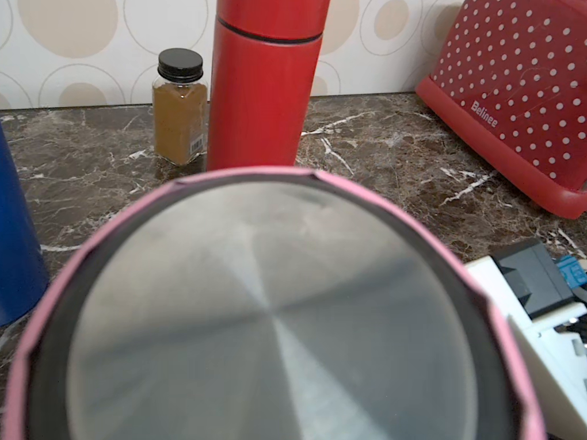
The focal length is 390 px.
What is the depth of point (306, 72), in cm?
22.3
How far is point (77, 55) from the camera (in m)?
0.480
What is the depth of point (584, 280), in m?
0.187
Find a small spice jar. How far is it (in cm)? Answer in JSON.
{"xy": [178, 89], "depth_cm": 36.7}
